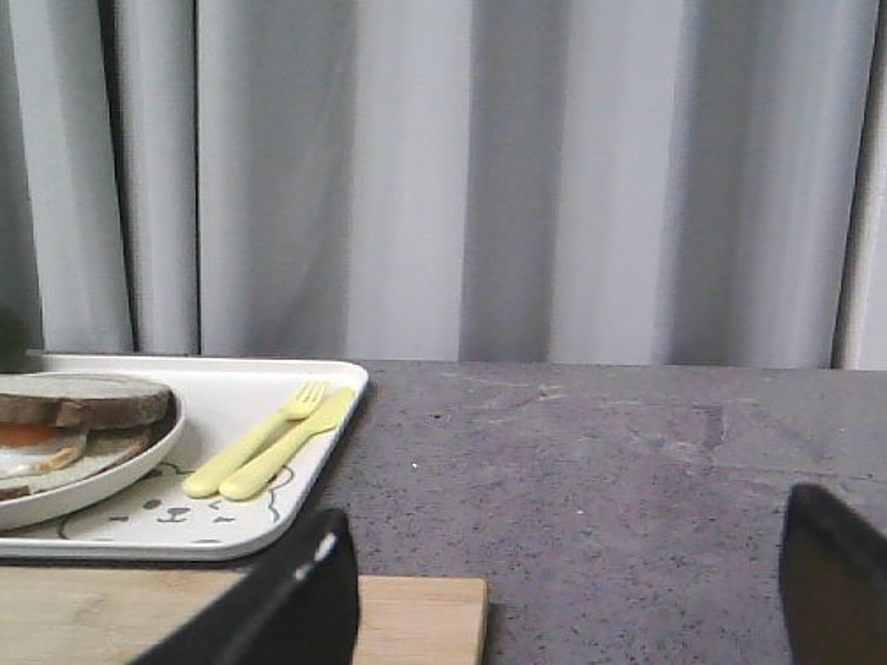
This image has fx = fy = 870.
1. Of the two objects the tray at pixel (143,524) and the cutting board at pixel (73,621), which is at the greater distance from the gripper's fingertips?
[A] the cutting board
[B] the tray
B
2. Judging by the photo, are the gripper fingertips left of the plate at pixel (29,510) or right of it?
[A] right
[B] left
A
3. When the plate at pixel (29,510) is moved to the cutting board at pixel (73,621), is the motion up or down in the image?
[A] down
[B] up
A
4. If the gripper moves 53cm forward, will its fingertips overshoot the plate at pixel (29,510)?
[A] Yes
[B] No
A
